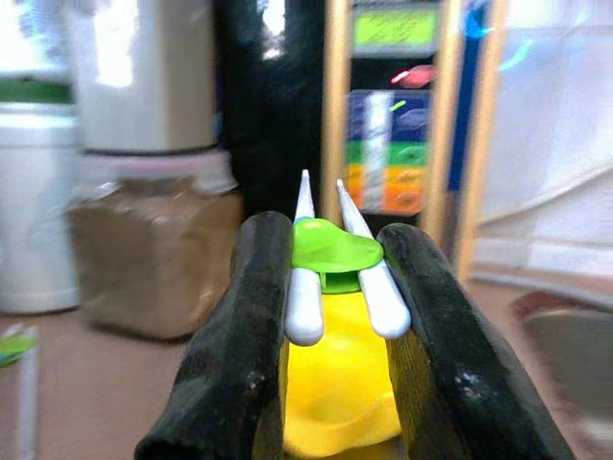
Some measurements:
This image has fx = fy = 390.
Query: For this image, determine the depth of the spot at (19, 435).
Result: 22.0cm
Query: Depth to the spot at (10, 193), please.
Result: 30.9cm
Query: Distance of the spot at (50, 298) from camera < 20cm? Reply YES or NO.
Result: NO
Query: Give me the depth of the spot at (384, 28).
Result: 30.4cm
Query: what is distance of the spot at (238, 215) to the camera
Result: 35.0cm
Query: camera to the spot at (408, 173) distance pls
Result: 32.8cm
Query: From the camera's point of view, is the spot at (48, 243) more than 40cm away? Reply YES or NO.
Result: NO
